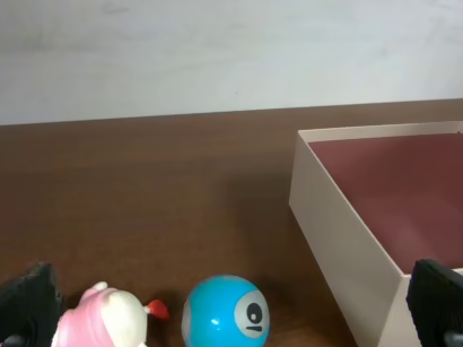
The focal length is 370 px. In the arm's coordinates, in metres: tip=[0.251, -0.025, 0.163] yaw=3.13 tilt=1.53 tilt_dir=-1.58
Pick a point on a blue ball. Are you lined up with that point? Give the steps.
Blue ball: at (226, 315)
Where the gripper would land if lowered straight down: below the image
Offset right in the image ≈ -0.003 m
Offset up in the image ≈ 0.082 m
Image right, in the arm's axes = (cos(yaw), sin(yaw)) = (cos(3.13), sin(3.13)) = (-1.000, 0.012)
Image up, in the arm's axes = (-sin(yaw), cos(yaw)) = (-0.012, -1.000)
Move = offset right × image right + offset up × image up = -0.003 × (-1.000, 0.012) + 0.082 × (-0.012, -1.000) = (0.002, -0.082) m
Goal = tip + move = (0.251, -0.025) + (0.002, -0.082) = (0.253, -0.107) m
Length of the move = √(0.002² + (-0.082)²) = 0.082 m
Lined up (within 0.02 m)? 0.082 ≥ 0.02, so no
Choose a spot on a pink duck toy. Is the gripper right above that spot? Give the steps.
Pink duck toy: at (103, 326)
Where the gripper would land if lowered straight down: below the image
Offset right in the image ≈ -0.080 m
Offset up in the image ≈ 0.080 m
Image right, in the arm's axes = (cos(yaw), sin(yaw)) = (cos(3.13), sin(3.13)) = (-1.000, 0.012)
Image up, in the arm's axes = (-sin(yaw), cos(yaw)) = (-0.012, -1.000)
Move = offset right × image right + offset up × image up = -0.080 × (-1.000, 0.012) + 0.080 × (-0.012, -1.000) = (0.079, -0.081) m
Goal = tip + move = (0.251, -0.025) + (0.079, -0.081) = (0.330, -0.106) m
Length of the move = √(0.079² + (-0.081)²) = 0.113 m
Lined up (within 0.02 m)? 0.113 ≥ 0.02, so no
